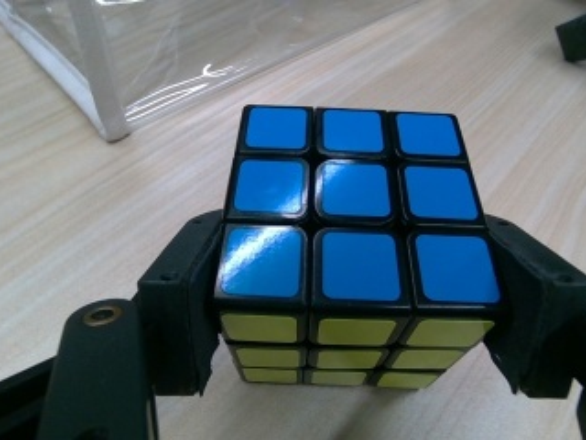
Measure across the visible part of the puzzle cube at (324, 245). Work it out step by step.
Real size ~ 5.0 cm
Endpoints: (224, 242), (489, 252)
Size in pixels = sqrt((489 - 224)**2 + (252 - 242)**2) = 265 px
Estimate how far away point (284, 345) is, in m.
0.08
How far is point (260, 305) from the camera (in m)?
0.07
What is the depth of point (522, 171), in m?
0.18
